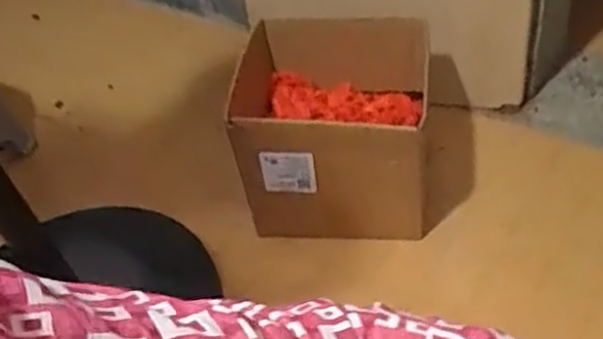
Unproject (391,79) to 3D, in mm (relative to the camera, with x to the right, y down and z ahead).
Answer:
(170, -169, 1355)

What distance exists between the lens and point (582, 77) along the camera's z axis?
1.487m

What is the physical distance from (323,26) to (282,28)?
69mm

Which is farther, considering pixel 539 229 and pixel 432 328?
pixel 539 229

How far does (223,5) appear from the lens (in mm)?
1512

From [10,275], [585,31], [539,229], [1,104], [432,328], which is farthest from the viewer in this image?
[585,31]

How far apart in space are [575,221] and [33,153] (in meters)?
1.005

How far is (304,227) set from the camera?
1.234 metres

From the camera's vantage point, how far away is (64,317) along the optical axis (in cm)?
24.9

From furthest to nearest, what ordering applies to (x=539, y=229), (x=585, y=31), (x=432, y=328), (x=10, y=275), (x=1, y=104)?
(x=585, y=31), (x=1, y=104), (x=539, y=229), (x=432, y=328), (x=10, y=275)

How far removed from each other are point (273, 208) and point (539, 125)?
565 millimetres

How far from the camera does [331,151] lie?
3.559 feet

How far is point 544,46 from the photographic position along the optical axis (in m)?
1.504

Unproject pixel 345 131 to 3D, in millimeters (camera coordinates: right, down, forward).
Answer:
(64, -55, 1039)

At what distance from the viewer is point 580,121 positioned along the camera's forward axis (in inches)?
54.19

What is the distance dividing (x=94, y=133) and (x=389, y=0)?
61.2cm

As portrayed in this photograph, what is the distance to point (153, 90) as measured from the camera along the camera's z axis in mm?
1452

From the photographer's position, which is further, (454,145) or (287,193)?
(454,145)

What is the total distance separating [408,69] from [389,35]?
10.9 centimetres

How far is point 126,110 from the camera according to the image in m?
1.477

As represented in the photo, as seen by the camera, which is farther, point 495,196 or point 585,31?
point 585,31

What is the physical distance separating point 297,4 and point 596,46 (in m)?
0.855

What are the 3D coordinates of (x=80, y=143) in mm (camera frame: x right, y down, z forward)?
(-412, -48, 1422)
